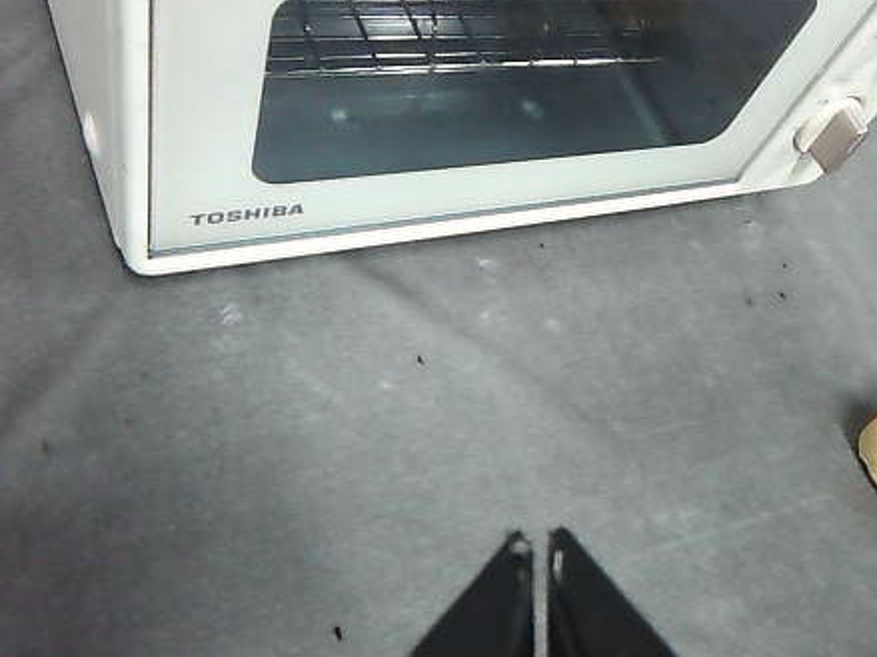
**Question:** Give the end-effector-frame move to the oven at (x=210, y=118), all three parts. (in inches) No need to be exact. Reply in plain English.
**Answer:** The move is 4 in to the left, 1 in up and 7 in forward.

